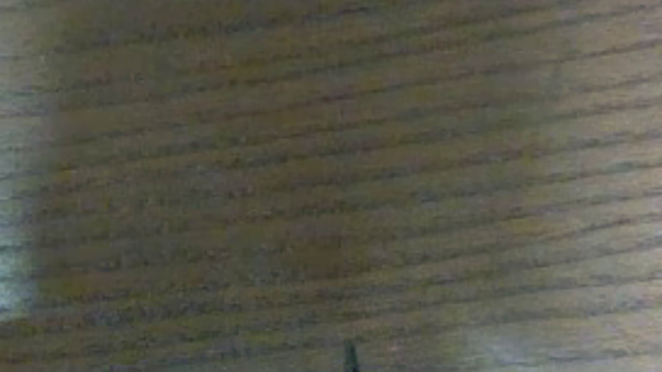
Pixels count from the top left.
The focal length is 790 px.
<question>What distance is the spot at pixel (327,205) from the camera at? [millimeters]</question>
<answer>108</answer>
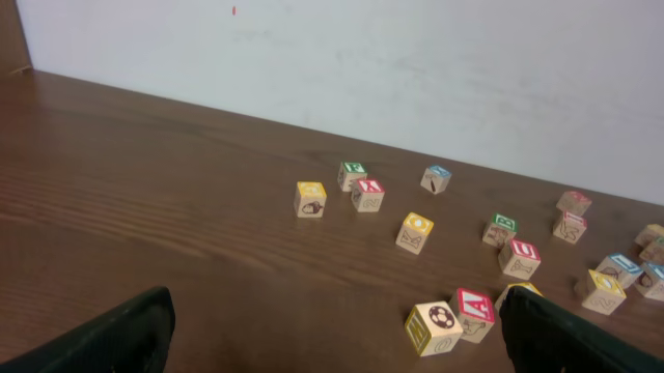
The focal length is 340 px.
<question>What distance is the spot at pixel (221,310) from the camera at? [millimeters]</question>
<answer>269</answer>
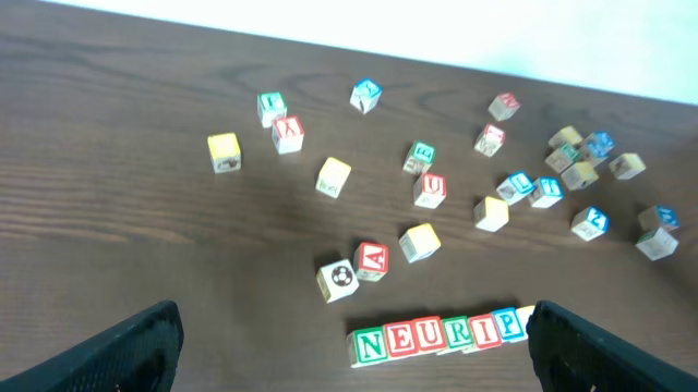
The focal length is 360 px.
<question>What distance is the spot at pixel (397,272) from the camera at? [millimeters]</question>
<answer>396</answer>
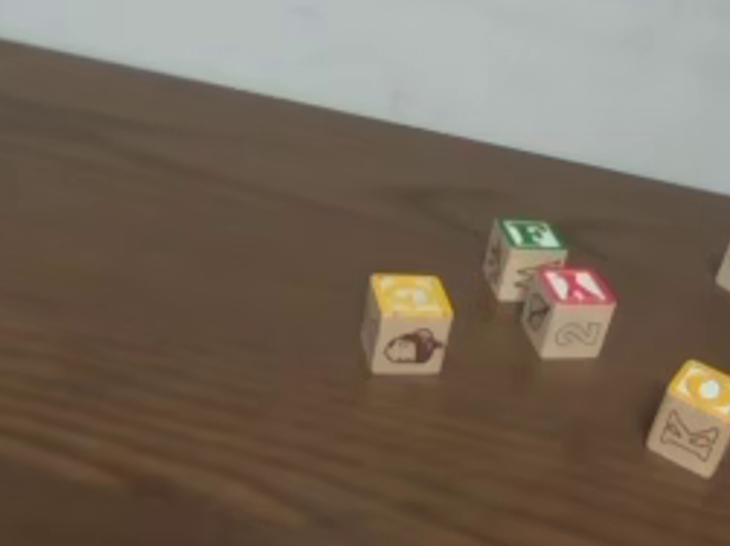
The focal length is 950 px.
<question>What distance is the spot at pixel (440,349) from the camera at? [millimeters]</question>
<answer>389</answer>
